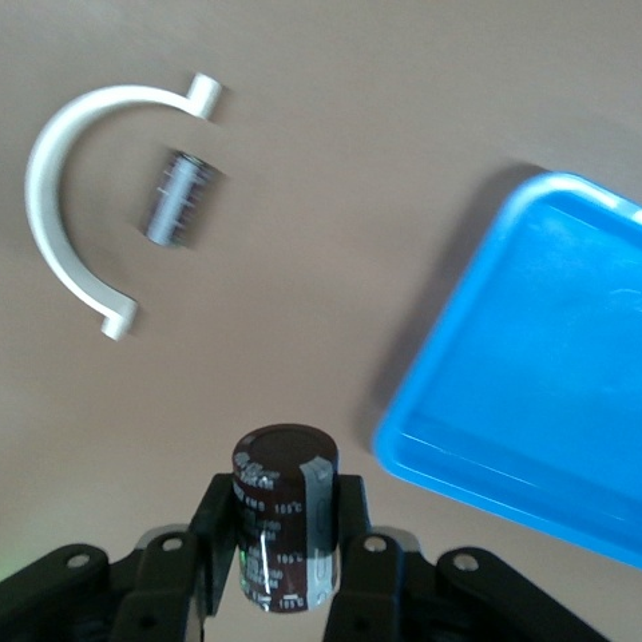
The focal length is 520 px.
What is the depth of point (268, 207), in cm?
37.7
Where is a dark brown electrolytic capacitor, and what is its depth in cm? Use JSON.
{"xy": [282, 508], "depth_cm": 13.6}
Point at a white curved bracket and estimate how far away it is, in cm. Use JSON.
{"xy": [54, 201], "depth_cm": 37.3}
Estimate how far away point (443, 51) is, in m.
0.34
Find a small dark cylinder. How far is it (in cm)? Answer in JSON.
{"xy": [178, 198], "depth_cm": 34.6}
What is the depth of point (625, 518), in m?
0.47
